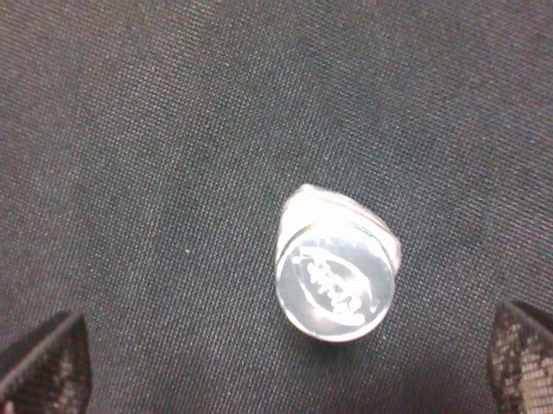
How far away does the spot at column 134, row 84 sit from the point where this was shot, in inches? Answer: Its depth is about 8.7 inches.
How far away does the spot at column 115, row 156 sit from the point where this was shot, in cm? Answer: I'd estimate 22.4 centimeters.
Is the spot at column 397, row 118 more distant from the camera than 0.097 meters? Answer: Yes.
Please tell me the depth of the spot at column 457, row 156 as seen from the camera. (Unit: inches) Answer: Around 8.3 inches.
